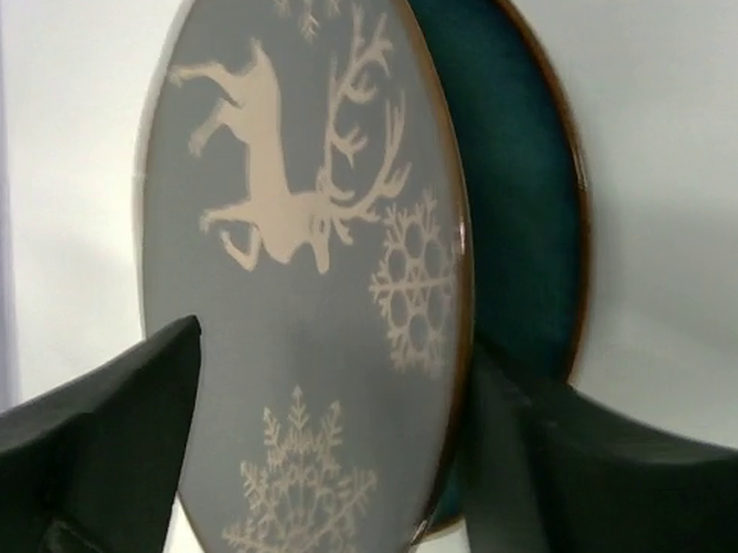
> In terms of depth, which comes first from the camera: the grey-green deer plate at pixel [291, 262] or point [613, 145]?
Point [613, 145].
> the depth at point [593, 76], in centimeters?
Roughly 17.1cm.
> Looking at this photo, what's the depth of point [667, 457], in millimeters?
The depth is 65mm.
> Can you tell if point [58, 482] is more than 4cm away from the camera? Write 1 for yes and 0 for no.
1
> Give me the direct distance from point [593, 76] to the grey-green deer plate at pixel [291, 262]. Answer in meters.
I get 0.119m.
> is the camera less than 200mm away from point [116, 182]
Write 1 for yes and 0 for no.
0
